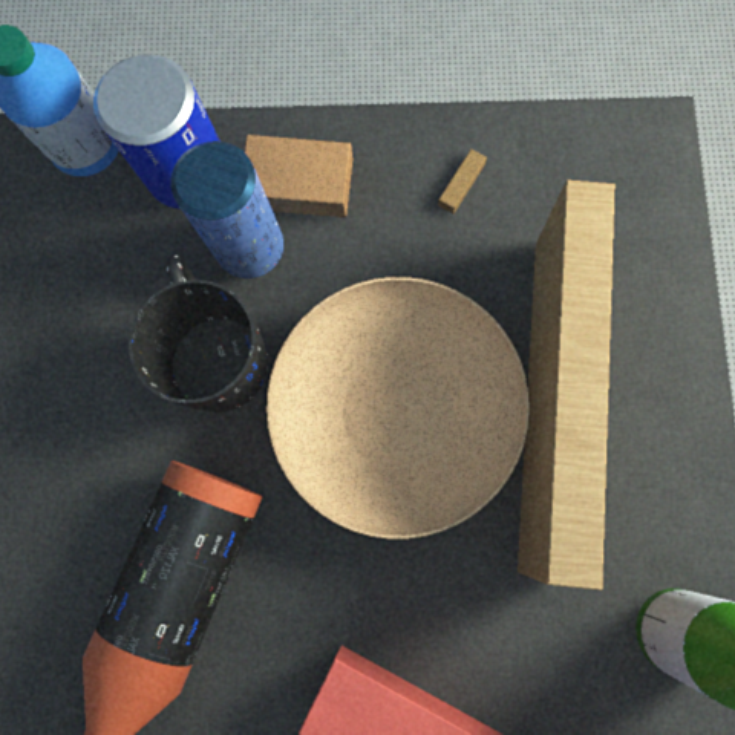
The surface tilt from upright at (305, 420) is 49 degrees.
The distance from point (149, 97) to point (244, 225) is 0.105m.
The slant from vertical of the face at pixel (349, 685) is 90 degrees.
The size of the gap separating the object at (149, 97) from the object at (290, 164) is 0.016m.
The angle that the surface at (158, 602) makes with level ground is 8 degrees.
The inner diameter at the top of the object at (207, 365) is 0.078m.
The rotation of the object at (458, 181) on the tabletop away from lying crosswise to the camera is 58 degrees.
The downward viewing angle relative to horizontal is 79 degrees.
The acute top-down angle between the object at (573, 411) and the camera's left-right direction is 84 degrees.
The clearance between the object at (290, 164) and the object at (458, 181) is 0.071m.
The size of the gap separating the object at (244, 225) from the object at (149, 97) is 0.022m.
